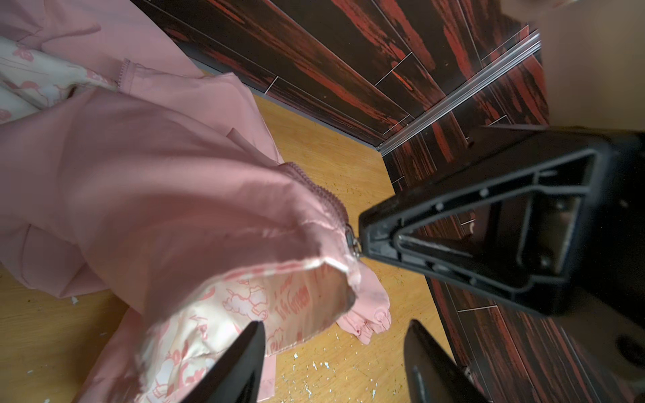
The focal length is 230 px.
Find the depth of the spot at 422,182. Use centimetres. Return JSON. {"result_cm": 9.6}
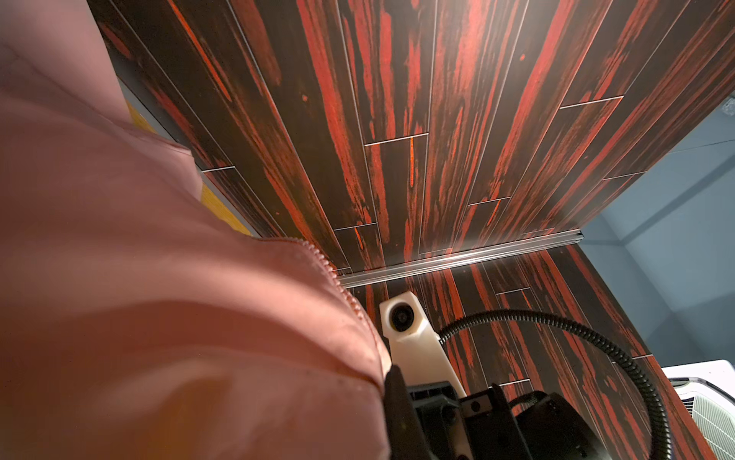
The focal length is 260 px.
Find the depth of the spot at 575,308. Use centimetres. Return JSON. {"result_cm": 77.3}
